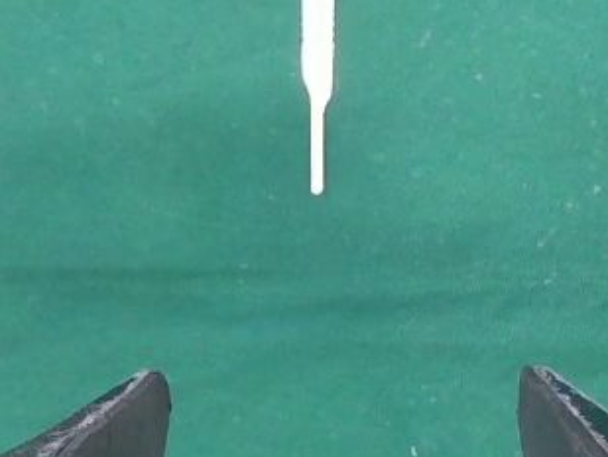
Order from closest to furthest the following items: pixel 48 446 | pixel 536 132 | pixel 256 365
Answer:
pixel 48 446 < pixel 536 132 < pixel 256 365

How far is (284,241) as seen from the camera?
0.245 meters

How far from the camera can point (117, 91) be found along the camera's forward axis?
0.242 metres

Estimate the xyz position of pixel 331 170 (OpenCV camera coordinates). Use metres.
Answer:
(0.009, -0.018, 0.240)

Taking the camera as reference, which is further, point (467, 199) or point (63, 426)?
point (467, 199)

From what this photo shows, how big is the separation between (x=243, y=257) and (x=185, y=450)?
0.228ft

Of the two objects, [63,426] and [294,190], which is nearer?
[63,426]

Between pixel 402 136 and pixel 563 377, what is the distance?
0.095m

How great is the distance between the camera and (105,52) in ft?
0.787

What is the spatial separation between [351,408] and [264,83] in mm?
108

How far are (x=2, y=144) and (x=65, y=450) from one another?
0.165m

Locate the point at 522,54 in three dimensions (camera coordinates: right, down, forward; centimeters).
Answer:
(6.7, -5.3, 22.9)

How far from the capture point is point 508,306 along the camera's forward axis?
24.2cm

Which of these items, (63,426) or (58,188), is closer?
(63,426)

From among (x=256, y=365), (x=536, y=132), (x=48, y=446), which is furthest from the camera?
(x=256, y=365)

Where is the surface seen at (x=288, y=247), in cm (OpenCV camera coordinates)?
(-0.4, 0.6, 24.5)

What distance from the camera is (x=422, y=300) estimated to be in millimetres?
244

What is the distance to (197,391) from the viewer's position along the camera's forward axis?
10.07 inches

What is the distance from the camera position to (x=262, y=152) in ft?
0.790

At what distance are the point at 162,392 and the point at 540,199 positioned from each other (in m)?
0.139

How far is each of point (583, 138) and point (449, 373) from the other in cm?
8.6

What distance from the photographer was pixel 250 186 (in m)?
0.243

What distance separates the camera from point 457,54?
231mm
